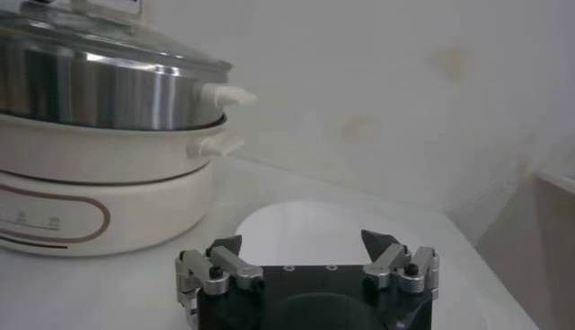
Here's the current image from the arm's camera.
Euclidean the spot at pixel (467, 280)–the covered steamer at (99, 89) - 0.53 m
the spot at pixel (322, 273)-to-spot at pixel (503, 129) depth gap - 0.47 m
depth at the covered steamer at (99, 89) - 0.25 m
